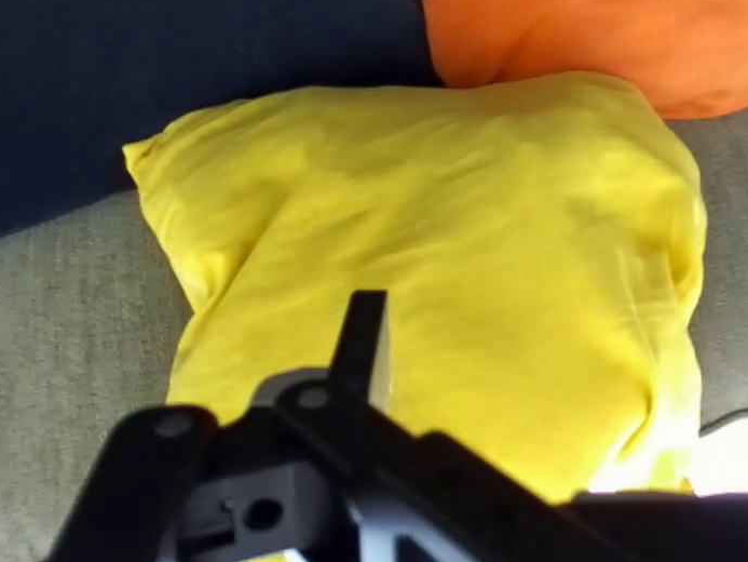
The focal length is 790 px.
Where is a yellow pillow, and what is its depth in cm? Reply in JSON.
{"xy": [495, 201], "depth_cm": 47.4}
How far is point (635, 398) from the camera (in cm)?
46.8
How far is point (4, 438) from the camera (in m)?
0.551
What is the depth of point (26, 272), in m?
0.580
